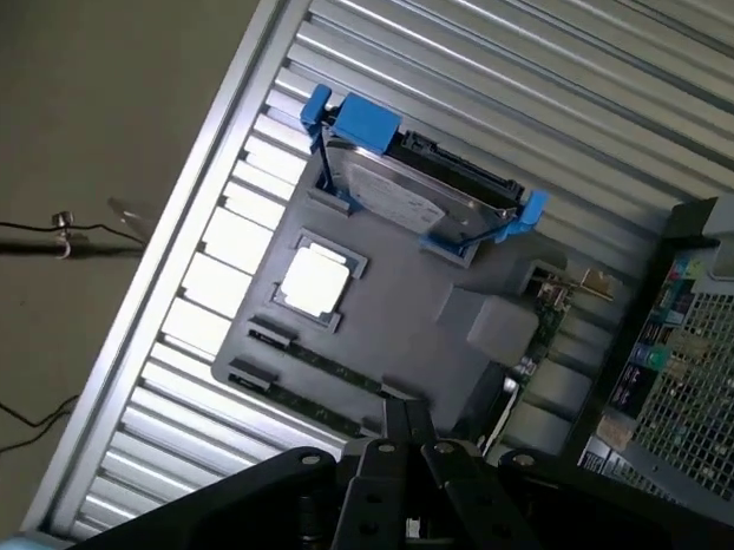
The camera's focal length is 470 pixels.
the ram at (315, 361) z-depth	34.8 cm.
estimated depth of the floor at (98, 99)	125.8 cm.
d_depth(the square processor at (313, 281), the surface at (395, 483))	25.5 cm.
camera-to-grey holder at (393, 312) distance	36.1 cm.
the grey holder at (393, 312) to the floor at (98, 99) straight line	127.4 cm.
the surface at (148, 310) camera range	37.2 cm.
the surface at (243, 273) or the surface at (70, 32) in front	The surface at (243, 273).
